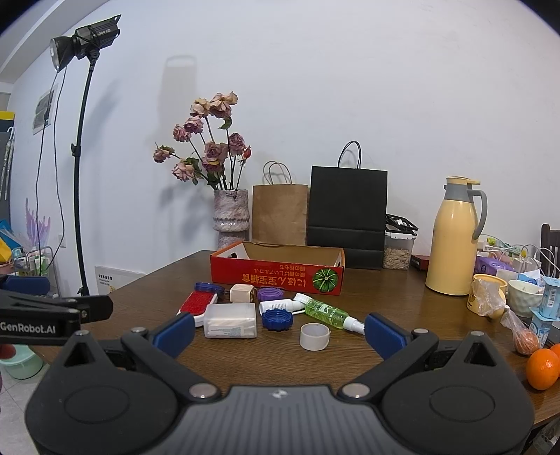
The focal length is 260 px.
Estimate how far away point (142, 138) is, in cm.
101.2
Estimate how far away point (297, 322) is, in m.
0.459
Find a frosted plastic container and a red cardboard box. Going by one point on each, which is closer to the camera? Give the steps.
Frosted plastic container: pixel (224, 320), depth ~ 38.8 cm
Red cardboard box: pixel (290, 267), depth ~ 59.8 cm
Compare the depths: 38.8 < 59.8
Closer to the camera: frosted plastic container
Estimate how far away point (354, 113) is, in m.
0.836
